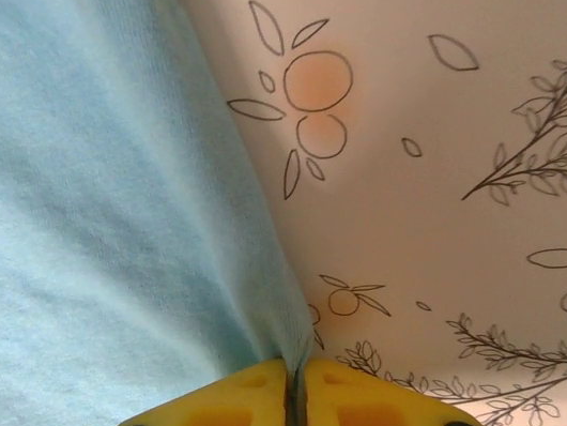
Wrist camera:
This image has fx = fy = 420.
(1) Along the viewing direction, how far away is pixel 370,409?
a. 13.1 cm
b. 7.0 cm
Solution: b
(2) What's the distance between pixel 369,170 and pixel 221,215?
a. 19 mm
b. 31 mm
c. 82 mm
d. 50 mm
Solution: b
